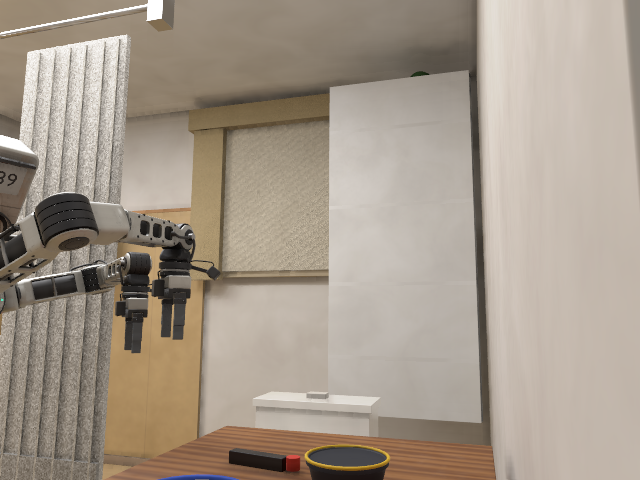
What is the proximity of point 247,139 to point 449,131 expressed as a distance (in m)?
1.535

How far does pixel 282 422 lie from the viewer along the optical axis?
2.005m

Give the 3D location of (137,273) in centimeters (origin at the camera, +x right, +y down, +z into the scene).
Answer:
(-46.2, 8.5, 130.0)

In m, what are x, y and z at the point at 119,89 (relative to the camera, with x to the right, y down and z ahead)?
(-0.801, -0.602, 2.051)

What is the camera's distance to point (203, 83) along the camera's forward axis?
3553mm

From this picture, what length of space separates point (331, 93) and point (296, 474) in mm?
2461

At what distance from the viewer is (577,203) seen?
281 mm

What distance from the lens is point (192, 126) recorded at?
3787 mm

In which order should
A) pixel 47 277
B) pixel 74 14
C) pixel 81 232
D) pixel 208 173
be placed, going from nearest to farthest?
pixel 81 232 → pixel 47 277 → pixel 74 14 → pixel 208 173

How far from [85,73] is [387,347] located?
194.1 cm

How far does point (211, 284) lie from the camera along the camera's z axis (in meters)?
3.749

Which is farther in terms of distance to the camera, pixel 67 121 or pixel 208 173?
pixel 208 173

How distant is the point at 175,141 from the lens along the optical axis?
401.4cm

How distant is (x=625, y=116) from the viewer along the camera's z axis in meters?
0.189

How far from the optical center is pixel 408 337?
2.732m

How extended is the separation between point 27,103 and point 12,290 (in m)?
1.170

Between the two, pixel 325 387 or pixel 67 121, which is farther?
pixel 325 387

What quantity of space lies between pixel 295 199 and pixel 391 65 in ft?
3.534

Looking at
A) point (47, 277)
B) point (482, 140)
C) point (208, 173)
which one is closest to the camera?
point (47, 277)

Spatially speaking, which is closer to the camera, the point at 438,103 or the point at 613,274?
the point at 613,274

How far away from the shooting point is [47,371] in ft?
6.432

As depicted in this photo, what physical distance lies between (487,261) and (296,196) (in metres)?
1.594

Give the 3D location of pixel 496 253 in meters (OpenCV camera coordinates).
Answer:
(0.459, 0.035, 1.335)
